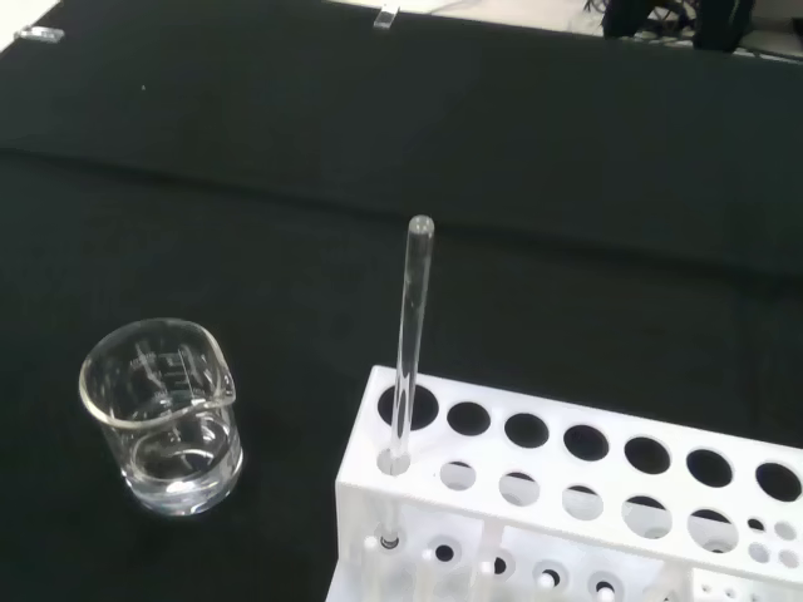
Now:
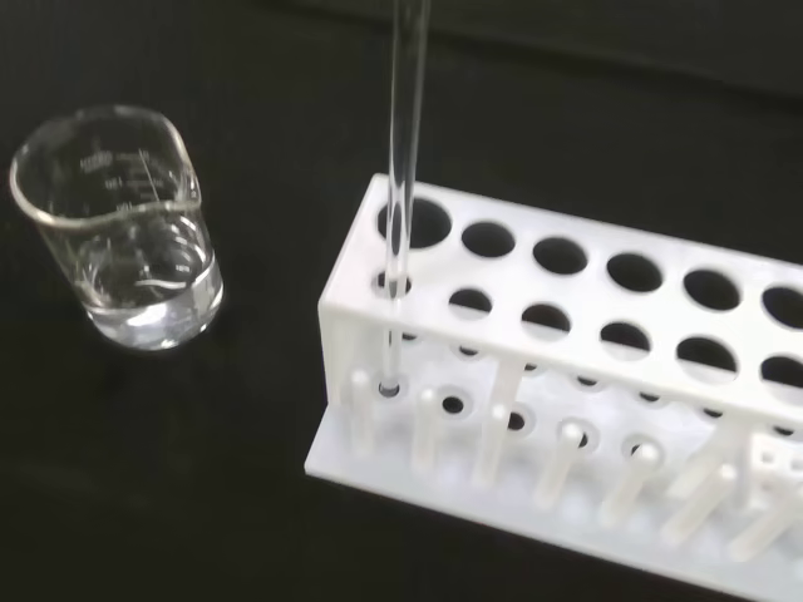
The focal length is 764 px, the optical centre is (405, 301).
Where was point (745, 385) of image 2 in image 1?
[679, 539]
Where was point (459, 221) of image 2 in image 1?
[445, 403]
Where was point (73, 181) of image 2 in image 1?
[123, 377]
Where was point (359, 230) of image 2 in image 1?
[365, 413]
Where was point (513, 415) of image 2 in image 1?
[497, 561]
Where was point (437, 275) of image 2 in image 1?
[430, 451]
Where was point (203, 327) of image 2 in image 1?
[228, 492]
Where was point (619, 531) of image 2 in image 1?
out of view
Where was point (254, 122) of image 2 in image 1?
[261, 302]
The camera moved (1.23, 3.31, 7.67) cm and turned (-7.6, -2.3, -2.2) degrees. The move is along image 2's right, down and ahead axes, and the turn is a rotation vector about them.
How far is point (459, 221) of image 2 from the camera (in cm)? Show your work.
Same point in image 1: (445, 403)
Lens distortion: small
Corrected for the turn = (445, 403) rotated by (7.6, 2.3, 2.2) degrees = (473, 303)
Shift in y = 303 - 221 = 82 px
Pixels from centre = 303 - 301 = 2 px
Depth = (focal length · move down - pixels from centre · move ahead) / shift = (764 · 3.31 - 2 · 7.67) / 82 = (2528.84 - 15.34) / 82 = 2513.5 / 82 = 30.7 cm
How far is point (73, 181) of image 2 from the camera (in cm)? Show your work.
Same point in image 1: (123, 377)
Lens distortion: small
Corrected for the turn = (123, 377) rotated by (7.6, 2.3, 2.2) degrees = (158, 265)
Shift in x = 158 - 73 = 85 px
Pixels from centre = 158 - 405 = -247 px
Depth = (focal length · move right - pixels from centre · move ahead) / shift = (764 · 1.23 - (-247) · 7.67) / 85 = (939.72 - (-1894.49)) / 85 = 2834.21 / 85 = 33.3 cm
